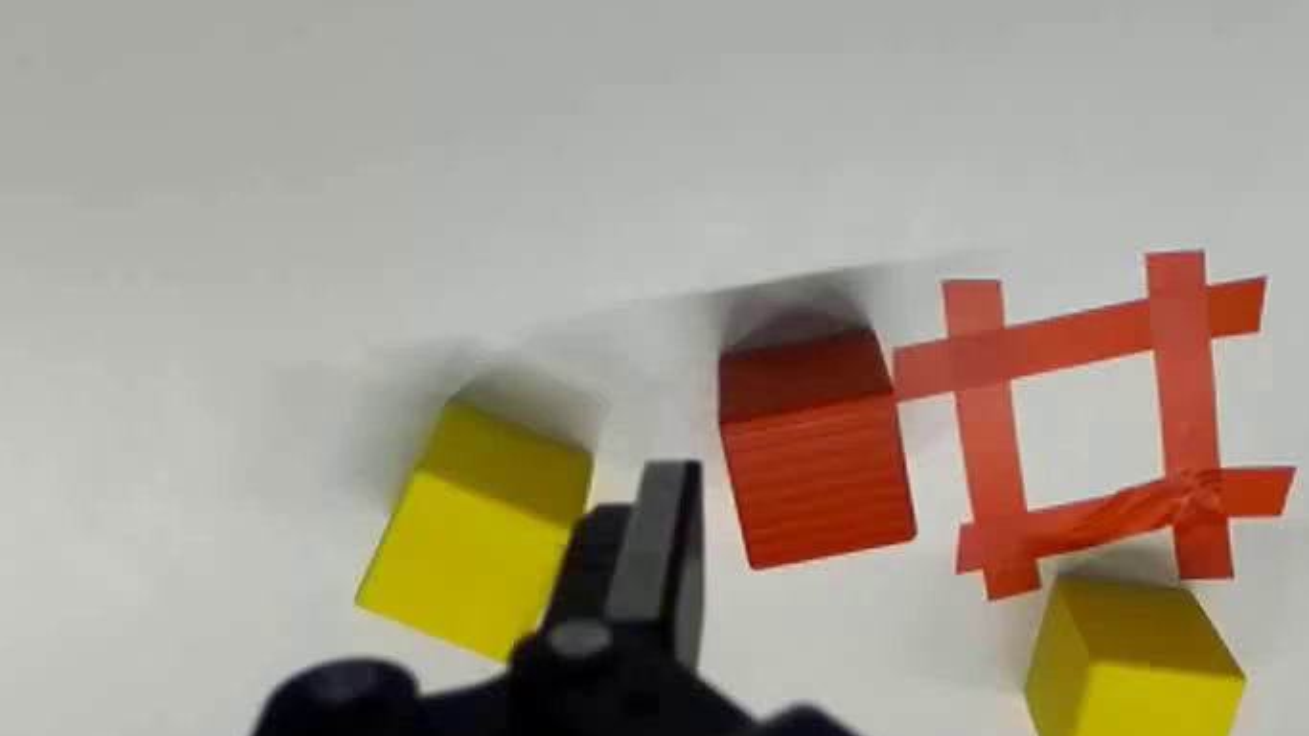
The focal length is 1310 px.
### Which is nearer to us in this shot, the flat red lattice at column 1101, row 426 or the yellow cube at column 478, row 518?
yellow cube

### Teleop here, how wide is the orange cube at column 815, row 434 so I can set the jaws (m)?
0.048

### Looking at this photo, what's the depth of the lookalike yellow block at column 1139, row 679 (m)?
0.397

